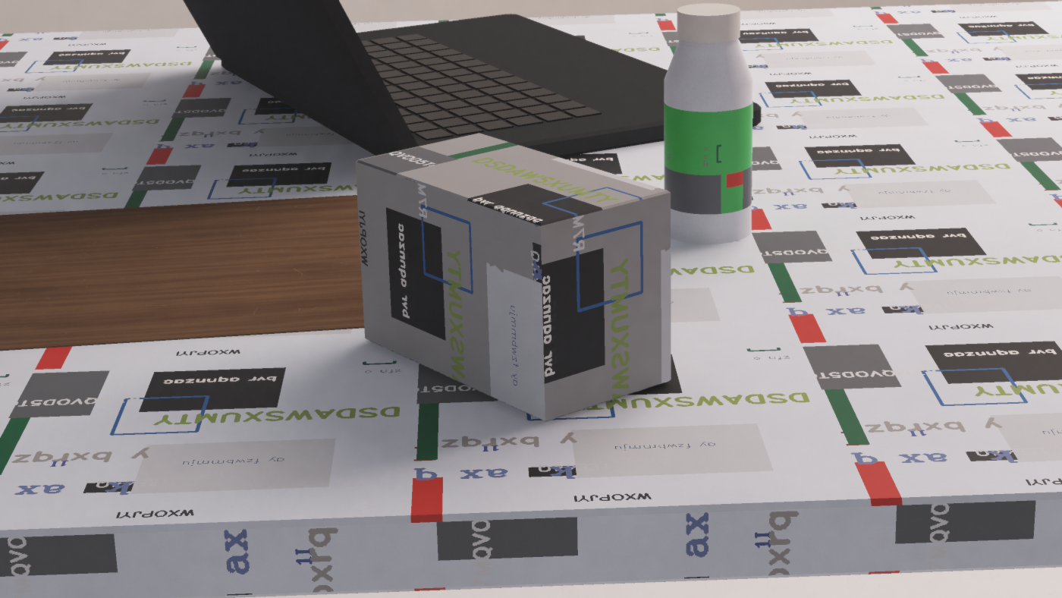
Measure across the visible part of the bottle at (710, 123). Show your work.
Actual size ≈ 4.2 cm
Edge pixels: (664, 123), (752, 123)
Size in pixels = 752 - 664 = 88 px
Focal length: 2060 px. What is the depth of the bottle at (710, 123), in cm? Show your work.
Distance = focal length * actual size / size in pixels = 2060 * 4.2 / 88 = 98.3 cm
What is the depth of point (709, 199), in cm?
99.0
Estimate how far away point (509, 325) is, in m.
0.793
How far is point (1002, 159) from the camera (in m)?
1.127
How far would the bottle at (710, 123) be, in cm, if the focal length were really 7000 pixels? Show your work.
Distance = focal length * actual size / size in pixels = 7000 * 4.2 / 88 = 334.1 cm
